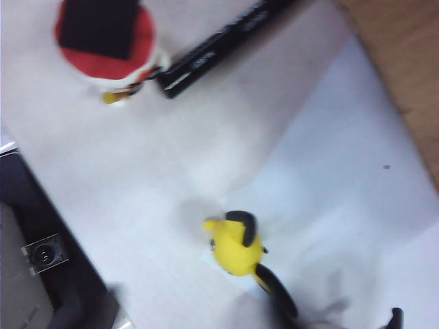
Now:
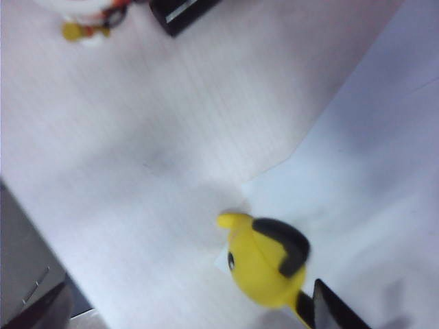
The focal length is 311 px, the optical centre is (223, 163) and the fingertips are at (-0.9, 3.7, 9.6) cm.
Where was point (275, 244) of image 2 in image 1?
[239, 224]
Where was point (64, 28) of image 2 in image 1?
[104, 95]
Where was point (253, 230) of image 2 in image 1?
[226, 219]
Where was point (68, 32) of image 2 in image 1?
[105, 97]
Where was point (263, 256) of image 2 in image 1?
[231, 236]
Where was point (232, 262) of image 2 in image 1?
[214, 245]
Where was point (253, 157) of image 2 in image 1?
[227, 179]
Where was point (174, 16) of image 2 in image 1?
[172, 86]
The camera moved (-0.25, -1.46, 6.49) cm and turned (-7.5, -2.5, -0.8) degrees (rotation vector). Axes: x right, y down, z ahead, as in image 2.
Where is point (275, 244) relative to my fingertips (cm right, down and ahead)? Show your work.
Same point in image 1: (239, 224)
Lens distortion: small
Corrected for the turn = (239, 224) rotated by (7.5, 2.5, 0.8) degrees = (252, 183)
Disparity in y = 183 - 244 = -61 px
Pixels from centre = 183 - 163 = 20 px
Depth = (focal length · move down - pixels from centre · move ahead) / disparity = (311 · (-1.46) - 20 · 6.49) / (-61) = (-454.06 - 129.8) / (-61) = -583.86 / (-61) = 9.6 cm
Right of the camera = (x - centre x) · depth / focal length = (275 - 223) · 9.6 / 311 = 1.6 cm
Down from the camera = (y - centre y) · depth / focal length = (244 - 163) · 9.6 / 311 = 2.5 cm
Offset = (right, down, depth) - fingertips = (1.6, 2.5, 9.6) - (-0.9, 3.7, 9.6) = (2.5, -1.2, 0.0) cm
Would the fingertips close on that exact spot? maybe
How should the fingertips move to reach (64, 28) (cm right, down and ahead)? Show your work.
Same point in image 1: (104, 95)
Lens distortion: small
Corrected for the turn = (104, 95) rotated by (7.5, 2.5, 0.8) degrees = (116, 51)
Disparity in x = 116 - 64 = 52 px
Pixels from centre = 116 - 223 = -107 px
Depth = (focal length · move right - pixels from centre · move ahead) / disparity = (311 · (-0.25) - (-107) · 6.49) / 52 = (-77.75 - (-694.43)) / 52 = 616.68 / 52 = 11.9 cm
Right of the camera = (x - centre x) · depth / focal length = (64 - 223) · 11.9 / 311 = -6.1 cm
Down from the camera = (y - centre y) · depth / focal length = (28 - 163) · 11.9 / 311 = -5.2 cm
Offset = (right, down, depth) - fingertips = (-6.1, -5.2, 11.9) - (-0.9, 3.7, 9.6) = (-5.2, -8.9, 2.3) cm
Would the fingertips close on that exact spot? no
